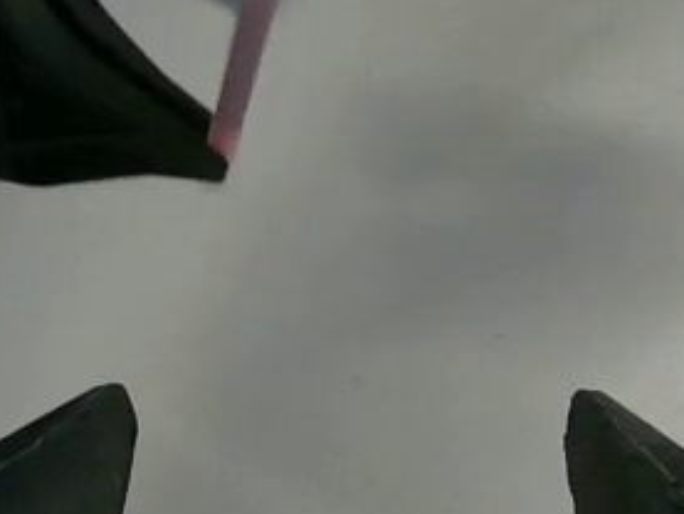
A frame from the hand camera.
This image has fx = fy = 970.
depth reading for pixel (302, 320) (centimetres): 47.6
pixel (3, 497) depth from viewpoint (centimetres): 10.1
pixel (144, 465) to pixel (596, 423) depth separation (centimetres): 40.9
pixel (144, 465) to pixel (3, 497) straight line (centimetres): 44.9
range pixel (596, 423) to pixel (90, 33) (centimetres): 25.6
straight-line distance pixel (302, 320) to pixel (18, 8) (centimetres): 21.8
